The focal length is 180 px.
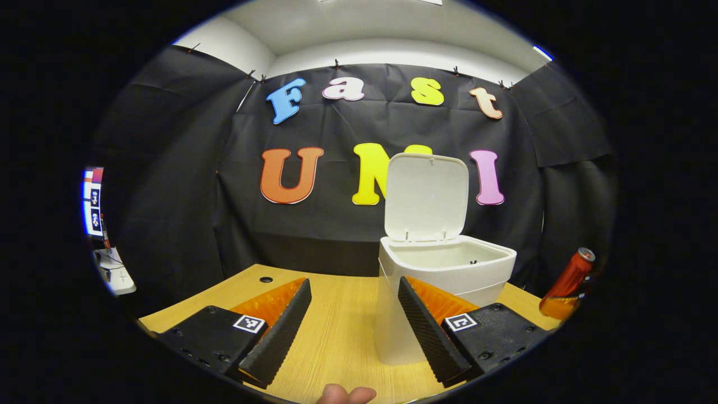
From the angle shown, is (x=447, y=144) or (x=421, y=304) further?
(x=447, y=144)

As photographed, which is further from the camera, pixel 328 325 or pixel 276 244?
pixel 276 244

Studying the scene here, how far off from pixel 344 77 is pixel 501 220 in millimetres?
1109

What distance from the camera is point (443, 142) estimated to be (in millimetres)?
682

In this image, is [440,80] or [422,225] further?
[440,80]

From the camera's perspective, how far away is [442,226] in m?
0.327

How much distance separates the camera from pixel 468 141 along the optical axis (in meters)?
0.660

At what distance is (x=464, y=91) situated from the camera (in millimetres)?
671

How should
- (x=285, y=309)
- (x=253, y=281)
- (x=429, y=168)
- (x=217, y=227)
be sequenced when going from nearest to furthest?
(x=285, y=309) < (x=429, y=168) < (x=253, y=281) < (x=217, y=227)

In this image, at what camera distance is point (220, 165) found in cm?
64.7

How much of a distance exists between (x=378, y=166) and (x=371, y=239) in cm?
32.0

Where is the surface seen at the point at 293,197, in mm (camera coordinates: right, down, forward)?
(-257, -38, 690)

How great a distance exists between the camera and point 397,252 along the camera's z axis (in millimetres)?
319

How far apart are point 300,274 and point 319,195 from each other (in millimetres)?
361

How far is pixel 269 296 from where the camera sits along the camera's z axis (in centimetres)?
10.0

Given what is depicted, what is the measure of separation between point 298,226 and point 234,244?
35.6 cm

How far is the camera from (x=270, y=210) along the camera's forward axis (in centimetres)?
67.6

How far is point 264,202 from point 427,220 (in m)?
0.634

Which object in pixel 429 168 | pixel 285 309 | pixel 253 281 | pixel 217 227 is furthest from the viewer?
pixel 217 227

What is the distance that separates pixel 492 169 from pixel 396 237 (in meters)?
0.660

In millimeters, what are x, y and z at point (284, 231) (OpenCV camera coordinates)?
(-291, 115, 664)

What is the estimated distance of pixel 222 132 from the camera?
0.628 meters

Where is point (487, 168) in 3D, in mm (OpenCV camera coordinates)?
(573, -188, 625)
